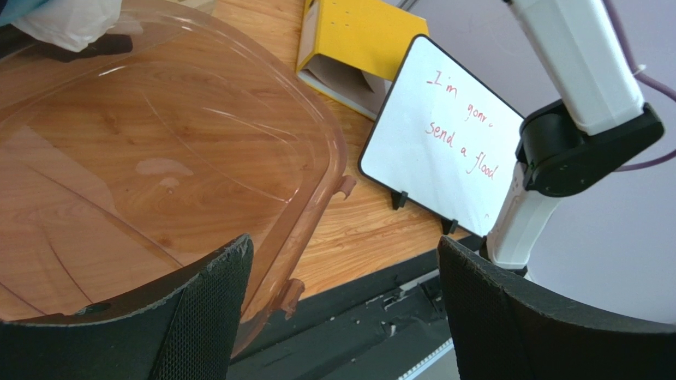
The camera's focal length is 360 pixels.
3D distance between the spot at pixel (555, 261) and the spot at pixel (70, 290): 93.4 centimetres
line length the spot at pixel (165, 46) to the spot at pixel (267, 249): 30.6 centimetres
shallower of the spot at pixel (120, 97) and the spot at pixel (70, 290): The spot at pixel (70, 290)
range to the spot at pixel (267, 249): 47.4 centimetres
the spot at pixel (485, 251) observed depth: 60.0 centimetres
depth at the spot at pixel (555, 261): 84.0 centimetres
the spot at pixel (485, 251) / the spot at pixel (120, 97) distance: 60.3 centimetres
